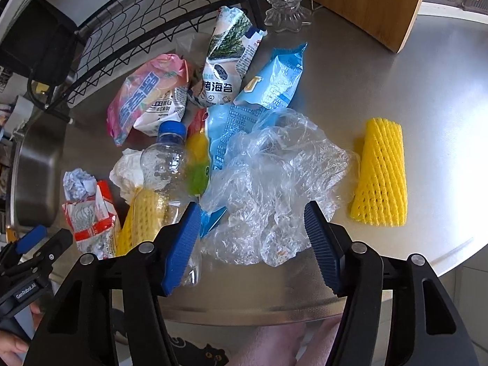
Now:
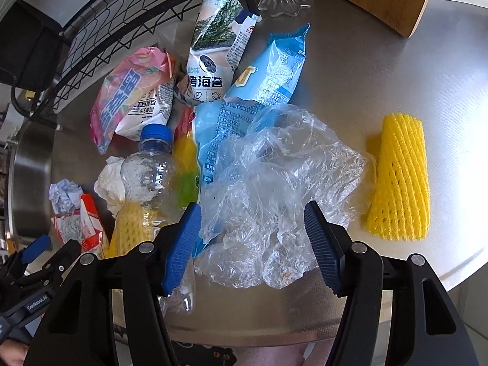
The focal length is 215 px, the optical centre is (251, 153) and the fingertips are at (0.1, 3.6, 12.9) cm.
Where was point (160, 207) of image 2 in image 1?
[173, 192]
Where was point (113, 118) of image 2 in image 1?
[131, 114]
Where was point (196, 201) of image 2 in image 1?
[202, 192]
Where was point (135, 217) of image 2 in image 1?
[149, 202]
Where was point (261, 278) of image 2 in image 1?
[259, 256]
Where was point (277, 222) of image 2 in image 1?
[274, 205]
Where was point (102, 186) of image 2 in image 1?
[118, 174]
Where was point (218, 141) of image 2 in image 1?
[227, 137]
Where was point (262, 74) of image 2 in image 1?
[266, 83]
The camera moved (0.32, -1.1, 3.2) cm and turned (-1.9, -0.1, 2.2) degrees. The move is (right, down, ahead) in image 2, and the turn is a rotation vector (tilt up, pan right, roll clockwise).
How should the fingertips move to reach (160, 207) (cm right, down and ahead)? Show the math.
In image 1: (173, 192)
Lens distortion: too large to triangulate
Estimated depth ≈ 15.4 cm
Right of the camera ≈ -7.1 cm
Down from the camera ≈ 4.3 cm
Offset = (right, down, depth) - fingertips = (-7.1, 4.3, 15.4) - (0.1, 3.6, 12.9) = (-7.2, 0.7, 2.5) cm
Between the fingers? no
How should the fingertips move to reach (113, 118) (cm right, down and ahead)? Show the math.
In image 1: (131, 114)
Lens distortion: too large to triangulate
Estimated depth ≈ 19.1 cm
Right of the camera ≈ -14.6 cm
Down from the camera ≈ -3.7 cm
Offset = (right, down, depth) - fingertips = (-14.6, -3.7, 19.1) - (0.1, 3.6, 12.9) = (-14.7, -7.3, 6.2) cm
Between the fingers? no
